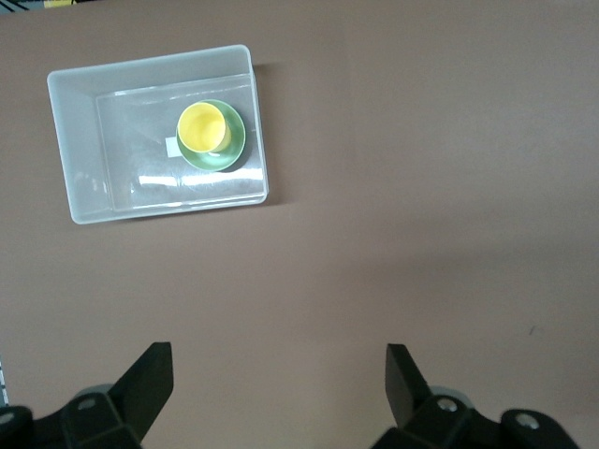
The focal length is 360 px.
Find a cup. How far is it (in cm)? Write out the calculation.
Pixel: (202, 126)
Endpoints: (204, 102), (204, 152)
Apparent size = 152 - 102 = 50 px
Physical size ≈ 7.9 cm
Distance = focal length × physical size / apparent size = 360 × 7.9 / 50 = 56.9 cm
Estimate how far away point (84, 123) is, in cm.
63.6
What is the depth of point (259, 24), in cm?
63.2
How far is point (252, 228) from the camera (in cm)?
66.9
